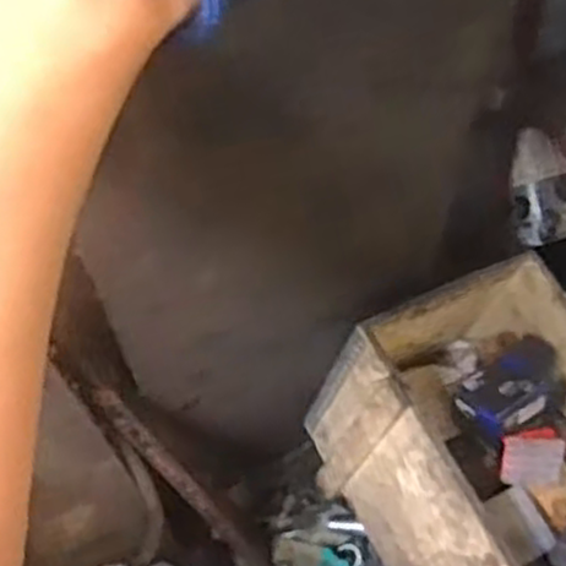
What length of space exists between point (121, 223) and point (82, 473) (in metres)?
0.393

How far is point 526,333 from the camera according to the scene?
3.971ft

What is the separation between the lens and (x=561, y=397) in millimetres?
1203

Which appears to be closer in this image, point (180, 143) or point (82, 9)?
point (82, 9)

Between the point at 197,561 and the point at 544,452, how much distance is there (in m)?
0.548

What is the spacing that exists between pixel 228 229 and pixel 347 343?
31.0cm

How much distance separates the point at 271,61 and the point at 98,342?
0.387 meters

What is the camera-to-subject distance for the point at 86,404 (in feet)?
3.306

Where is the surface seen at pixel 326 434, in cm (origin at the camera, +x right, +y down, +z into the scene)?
(6.3, 21.9, 130.6)

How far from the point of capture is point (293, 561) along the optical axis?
138.4cm

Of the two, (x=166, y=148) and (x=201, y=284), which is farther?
(x=201, y=284)

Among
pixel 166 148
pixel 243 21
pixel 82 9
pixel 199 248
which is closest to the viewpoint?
pixel 82 9

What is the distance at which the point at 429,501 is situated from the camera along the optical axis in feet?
3.592

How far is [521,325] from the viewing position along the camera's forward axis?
1.212m

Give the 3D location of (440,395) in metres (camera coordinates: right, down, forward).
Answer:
(0.214, 0.152, 1.217)

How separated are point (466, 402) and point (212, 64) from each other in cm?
59.3

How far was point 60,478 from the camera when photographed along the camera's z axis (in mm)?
1103

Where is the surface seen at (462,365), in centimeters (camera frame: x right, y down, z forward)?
(25.4, 11.7, 126.6)

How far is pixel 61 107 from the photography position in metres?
0.249

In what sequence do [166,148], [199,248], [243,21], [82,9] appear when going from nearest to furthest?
[82,9] < [243,21] < [166,148] < [199,248]

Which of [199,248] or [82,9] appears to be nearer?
[82,9]

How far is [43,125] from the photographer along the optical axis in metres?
0.245

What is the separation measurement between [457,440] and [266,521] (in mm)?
411
